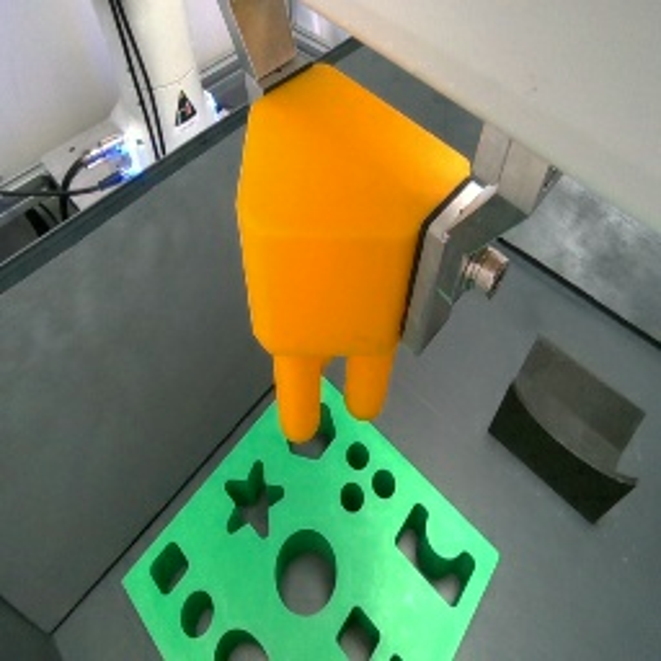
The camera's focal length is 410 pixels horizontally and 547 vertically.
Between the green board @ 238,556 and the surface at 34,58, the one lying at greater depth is the surface at 34,58.
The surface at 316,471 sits 38 centimeters from the camera.
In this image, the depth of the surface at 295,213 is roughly 11 centimeters.
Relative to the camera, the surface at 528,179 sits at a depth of 9 centimeters.
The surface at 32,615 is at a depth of 35 centimeters.
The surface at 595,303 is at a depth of 54 centimeters.
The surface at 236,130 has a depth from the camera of 45 centimeters.
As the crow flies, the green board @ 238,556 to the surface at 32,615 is 19 centimeters.
